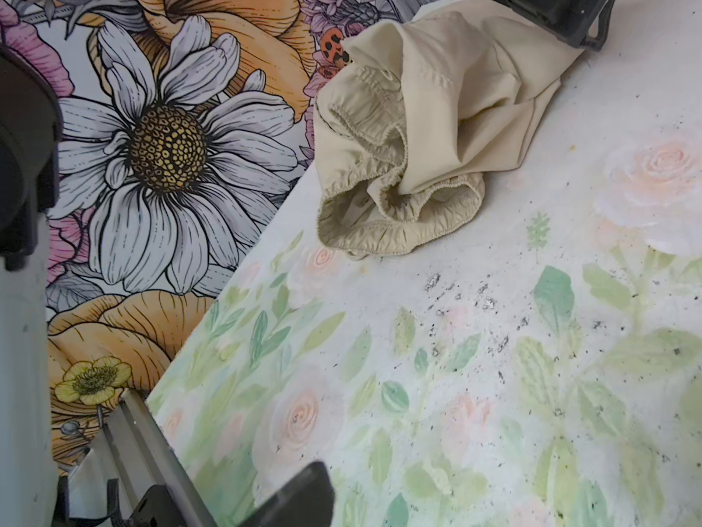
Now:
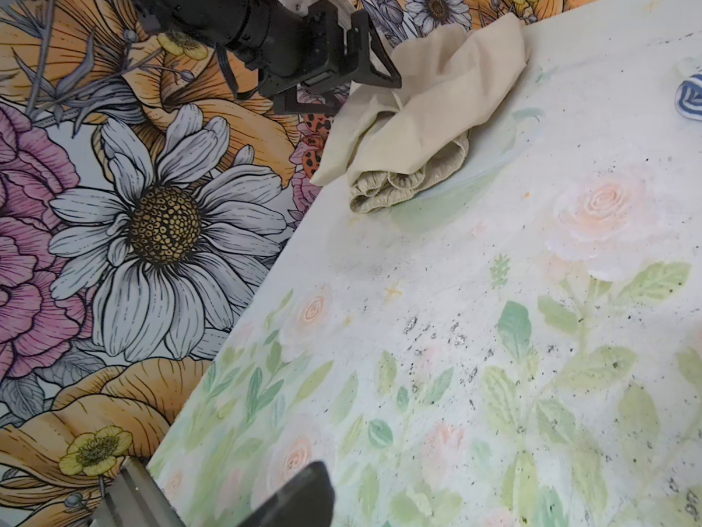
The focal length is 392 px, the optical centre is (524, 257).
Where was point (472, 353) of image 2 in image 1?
[503, 320]
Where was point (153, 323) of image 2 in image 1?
[154, 253]
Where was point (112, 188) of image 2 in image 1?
[110, 102]
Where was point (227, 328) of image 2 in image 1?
[232, 267]
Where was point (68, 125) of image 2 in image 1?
[61, 24]
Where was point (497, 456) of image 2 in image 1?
[529, 438]
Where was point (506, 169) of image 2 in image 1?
[548, 118]
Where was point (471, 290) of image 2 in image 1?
[503, 249]
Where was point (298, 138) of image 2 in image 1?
[313, 68]
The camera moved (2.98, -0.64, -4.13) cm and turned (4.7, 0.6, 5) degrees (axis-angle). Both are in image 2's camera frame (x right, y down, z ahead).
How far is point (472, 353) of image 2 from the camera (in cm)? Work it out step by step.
In image 1: (503, 320)
Lens distortion: small
Without the rotation = (503, 320) rotated by (-4.7, -0.6, -5) degrees = (506, 355)
Parallax in x = 506 - 472 = 34 px
Pixels from centre = 506 - 524 = -18 px
Depth = (focal length * move right - pixels from centre * move ahead) / parallax = (392 * 2.98 - (-18) * (-4.13)) / 34 = (1168.16 - 74.34) / 34 = 1093.82 / 34 = 32.2 cm
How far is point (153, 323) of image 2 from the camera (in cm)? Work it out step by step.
In image 1: (154, 253)
Lens distortion: small
Without the rotation = (154, 253) rotated by (-4.7, -0.6, -5) degrees = (146, 318)
Parallax in x = 146 - 153 = -7 px, too small to triangulate
Depth ~ 55.3 cm
